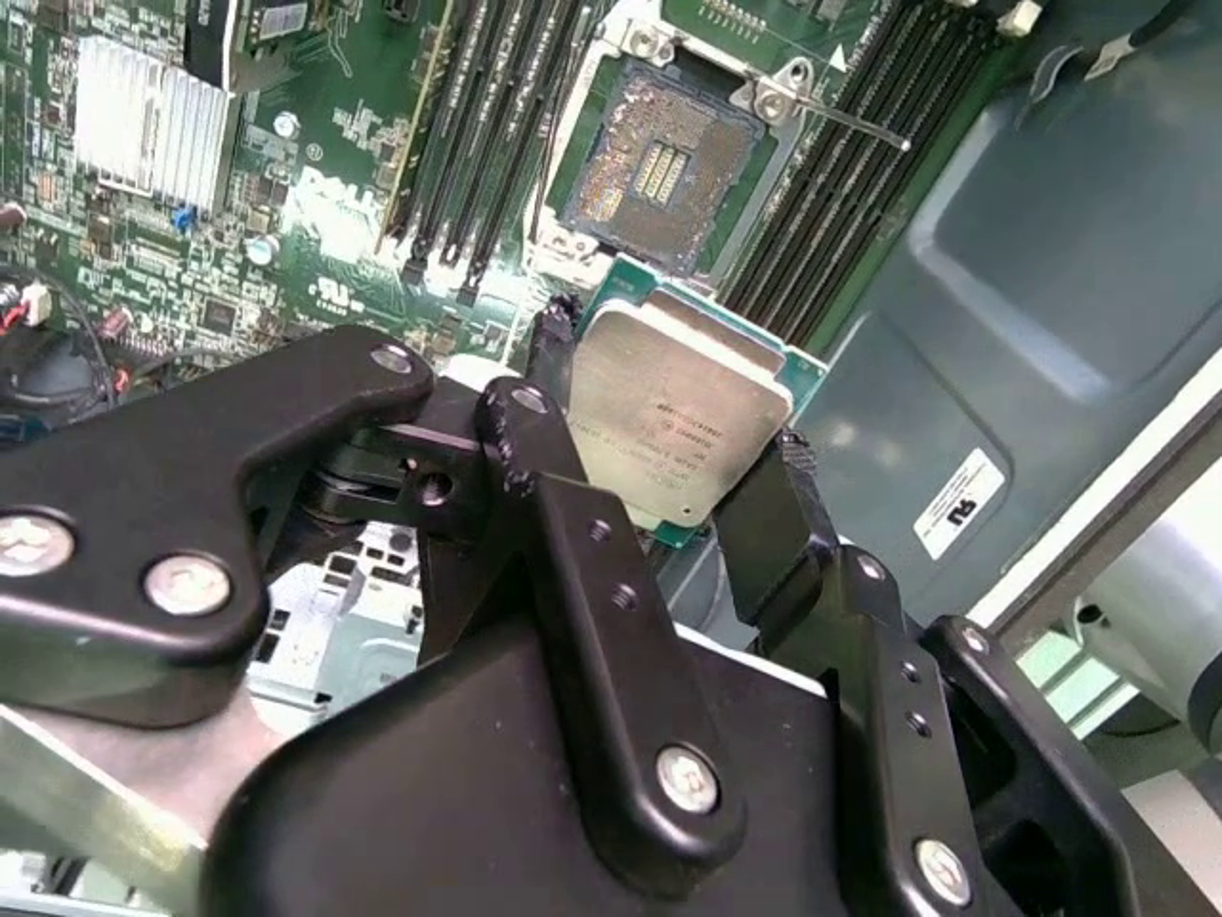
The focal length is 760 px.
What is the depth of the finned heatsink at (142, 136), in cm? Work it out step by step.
Real size ≈ 4.3 cm
Edges: (130, 188), (160, 61)
Size in pixels = √((160 - 130)² + (188 - 61)²) = 130 px
Depth = focal length × real size / size in pixels = 760 × 4.3 / 130 = 25.1 cm
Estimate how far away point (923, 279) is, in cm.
25.9
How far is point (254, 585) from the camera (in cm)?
6.4
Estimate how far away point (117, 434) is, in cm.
7.1
